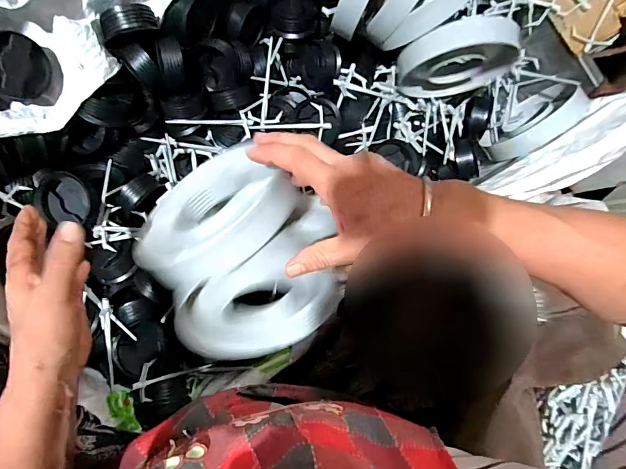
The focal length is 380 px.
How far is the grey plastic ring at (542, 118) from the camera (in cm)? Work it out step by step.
Opposite edges: (486, 154), (583, 90)
Physical size ≈ 19.6 cm
Apparent size = √((583 - 486)² + (154 - 90)²) = 116 px
Distance from the camera = focal length × physical size / apparent size = 380 × 19.6 / 116 = 64.2 cm
